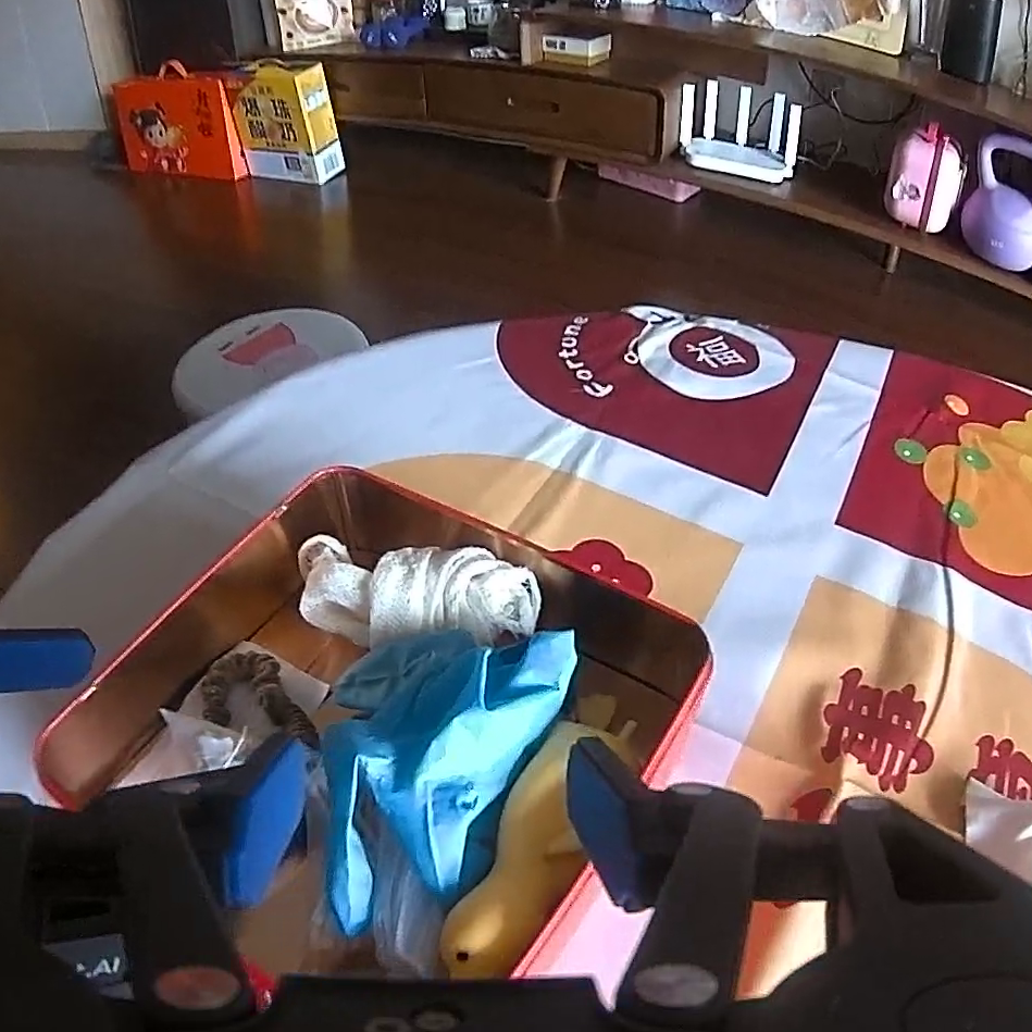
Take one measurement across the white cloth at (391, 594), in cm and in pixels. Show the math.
Real size: about 9.5 cm
Edge pixels: (304, 588), (540, 605)
Size in pixels = sqrt((540 - 304)^2 + (605 - 588)^2) = 237 px
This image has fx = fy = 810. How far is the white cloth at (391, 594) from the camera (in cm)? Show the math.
Distance = focal length * real size / size in pixels = 810 * 9.5 / 237 = 32.5 cm
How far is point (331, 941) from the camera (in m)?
0.246
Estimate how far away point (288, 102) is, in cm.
177.5
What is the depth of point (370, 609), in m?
0.317
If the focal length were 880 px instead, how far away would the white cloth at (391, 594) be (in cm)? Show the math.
Distance = focal length * real size / size in pixels = 880 * 9.5 / 237 = 35.3 cm
